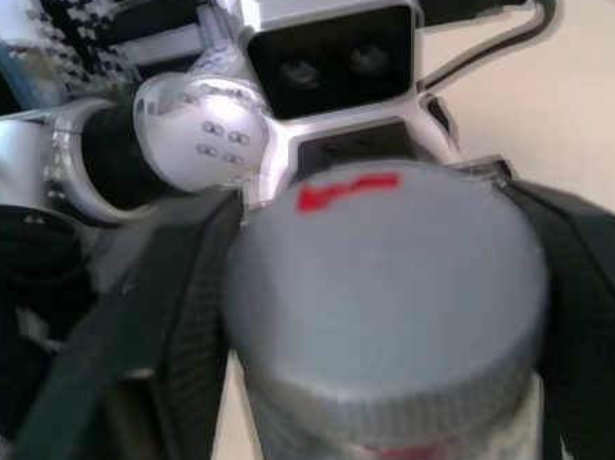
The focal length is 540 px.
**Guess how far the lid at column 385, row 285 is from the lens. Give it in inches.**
2.9 in

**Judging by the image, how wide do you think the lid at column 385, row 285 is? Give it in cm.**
4.5 cm

